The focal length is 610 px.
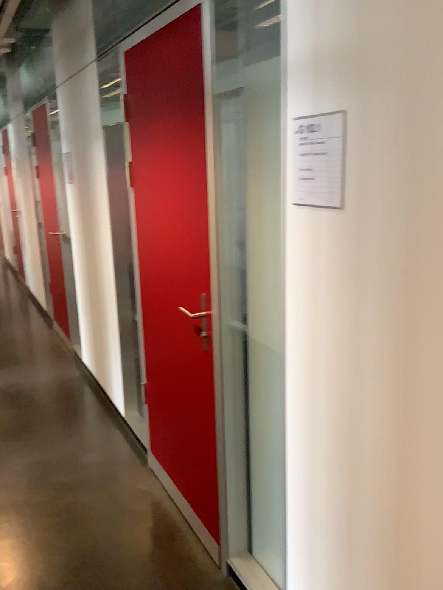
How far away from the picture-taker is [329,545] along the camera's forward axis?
1622 mm

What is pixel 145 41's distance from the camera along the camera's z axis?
2.56m

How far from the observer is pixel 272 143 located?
6.31ft

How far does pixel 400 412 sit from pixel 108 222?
2760 mm

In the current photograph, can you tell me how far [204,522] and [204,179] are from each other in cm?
147

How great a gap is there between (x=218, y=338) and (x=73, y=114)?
231 centimetres

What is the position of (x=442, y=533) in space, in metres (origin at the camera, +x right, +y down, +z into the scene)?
(0.44, 0.48, 1.20)

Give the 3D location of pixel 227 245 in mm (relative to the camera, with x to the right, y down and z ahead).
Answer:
(19, -170, 2062)

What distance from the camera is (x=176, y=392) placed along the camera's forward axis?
2.72 meters

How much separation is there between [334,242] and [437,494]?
60 centimetres

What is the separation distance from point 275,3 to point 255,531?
1835 millimetres

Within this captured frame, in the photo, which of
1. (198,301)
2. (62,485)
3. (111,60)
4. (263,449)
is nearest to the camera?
(263,449)

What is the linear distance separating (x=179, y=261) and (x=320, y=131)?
45.2 inches

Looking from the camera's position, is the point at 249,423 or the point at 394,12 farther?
the point at 249,423

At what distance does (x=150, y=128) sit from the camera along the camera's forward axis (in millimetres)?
2655

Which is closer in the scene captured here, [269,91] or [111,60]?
[269,91]

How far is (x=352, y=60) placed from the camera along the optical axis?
1.32 metres

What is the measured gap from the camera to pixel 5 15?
2958 millimetres

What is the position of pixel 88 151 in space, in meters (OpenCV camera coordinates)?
(-0.83, -0.89, 3.76)

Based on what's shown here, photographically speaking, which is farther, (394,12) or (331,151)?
(331,151)

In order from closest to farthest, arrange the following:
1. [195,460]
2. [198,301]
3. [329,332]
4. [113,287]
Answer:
[329,332], [198,301], [195,460], [113,287]

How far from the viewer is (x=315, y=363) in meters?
1.60

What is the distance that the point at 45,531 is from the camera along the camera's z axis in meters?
2.68
